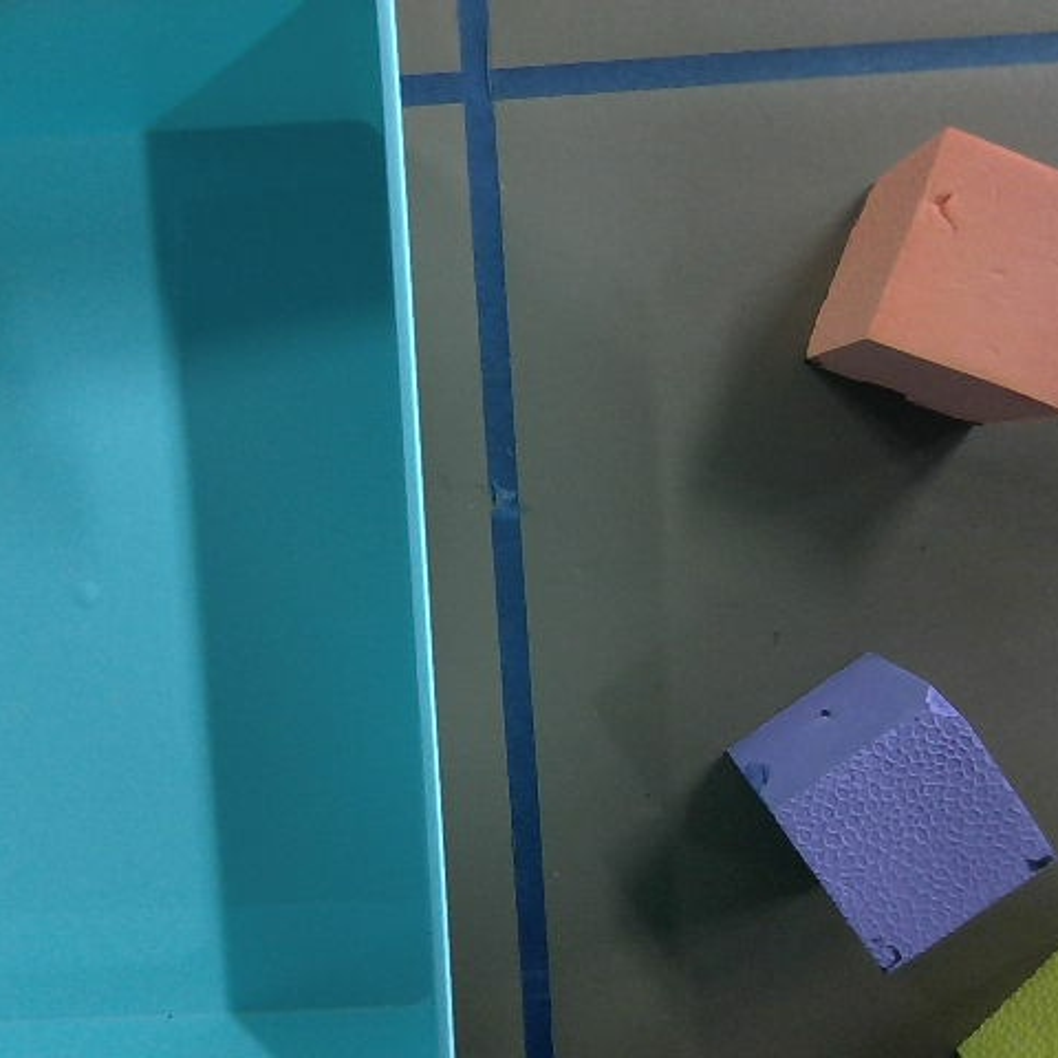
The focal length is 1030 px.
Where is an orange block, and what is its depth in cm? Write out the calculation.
Position in the image: (986, 270)
Endpoints: (931, 406), (1030, 158)
Size in pixels = √((1030 - 931)² + (406 - 158)²) = 267 px
Actual size ≈ 7.5 cm
Depth = focal length × actual size / size in pixels = 1030 × 7.5 / 267 = 28.9 cm
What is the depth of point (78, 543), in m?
0.346
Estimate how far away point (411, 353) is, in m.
0.242
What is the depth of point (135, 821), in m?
0.355
